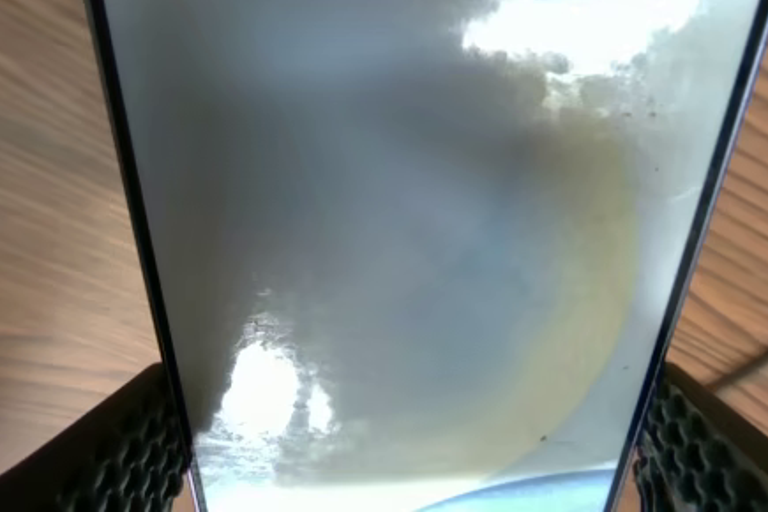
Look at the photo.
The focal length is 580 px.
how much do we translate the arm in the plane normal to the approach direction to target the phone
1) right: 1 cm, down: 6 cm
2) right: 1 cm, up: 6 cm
2

